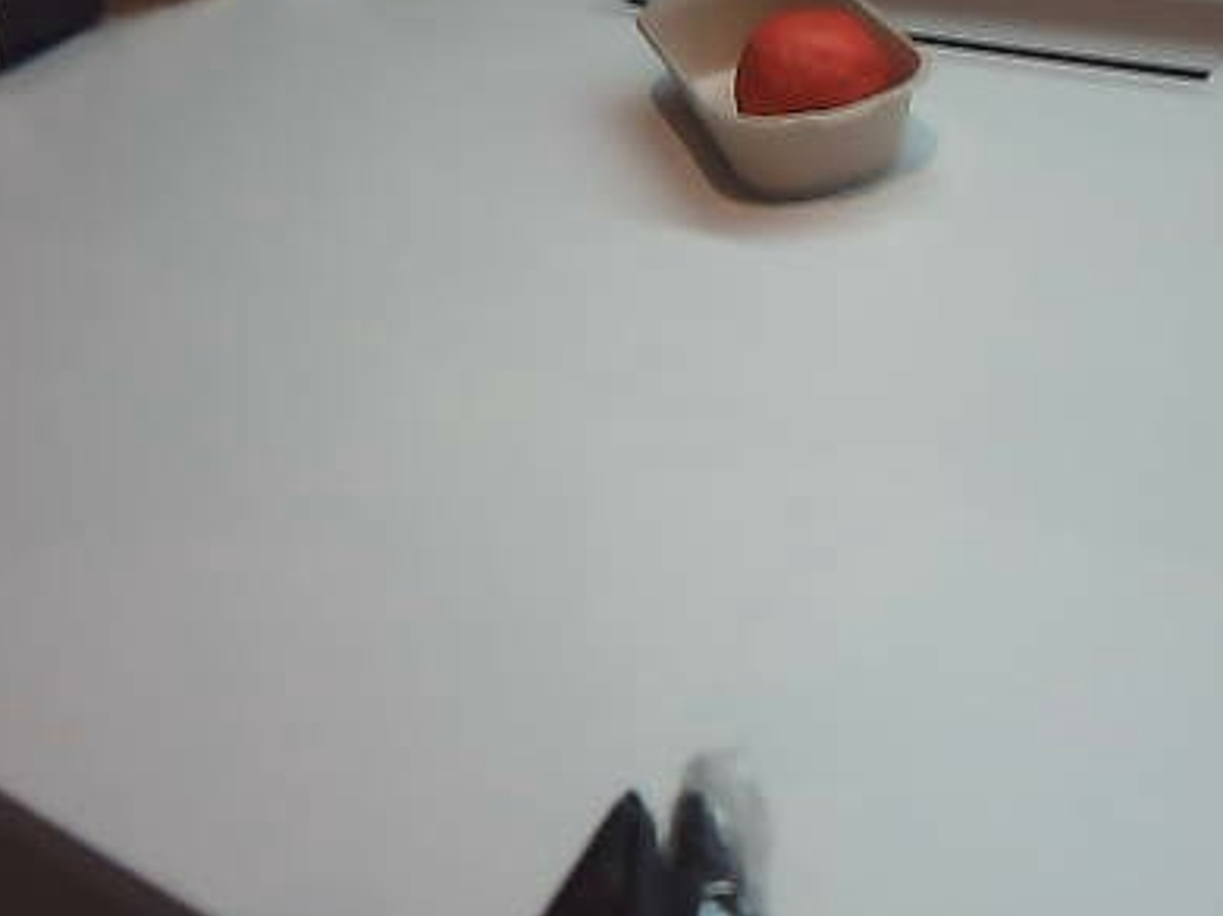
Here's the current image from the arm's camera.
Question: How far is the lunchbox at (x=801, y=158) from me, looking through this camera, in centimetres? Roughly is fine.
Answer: It's 64 centimetres away.

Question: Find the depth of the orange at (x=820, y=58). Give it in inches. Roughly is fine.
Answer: It's roughly 25 inches from the lens.

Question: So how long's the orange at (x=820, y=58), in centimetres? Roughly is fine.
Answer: I'd say 8 centimetres.

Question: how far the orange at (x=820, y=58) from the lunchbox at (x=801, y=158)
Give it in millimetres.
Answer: It comes to 46 millimetres.

